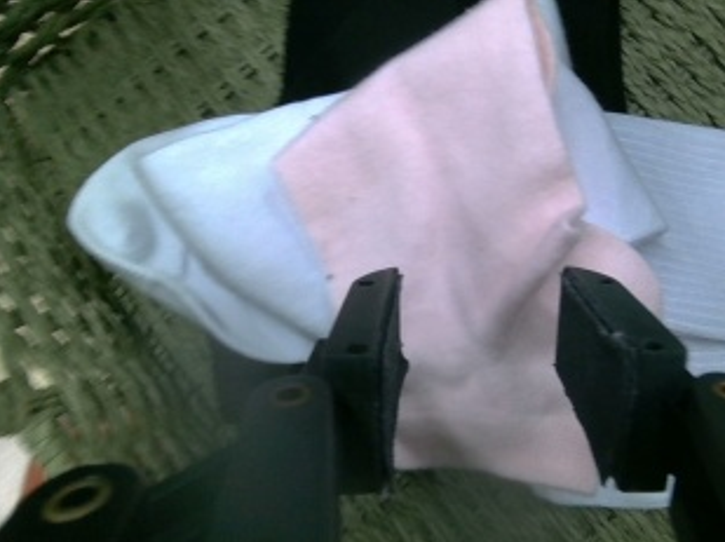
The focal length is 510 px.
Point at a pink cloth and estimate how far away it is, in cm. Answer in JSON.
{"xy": [428, 177], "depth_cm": 13.8}
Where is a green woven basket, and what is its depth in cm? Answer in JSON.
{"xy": [76, 73], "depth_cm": 19.9}
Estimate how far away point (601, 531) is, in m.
0.16
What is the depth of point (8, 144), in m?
0.18
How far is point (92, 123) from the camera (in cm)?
19.7
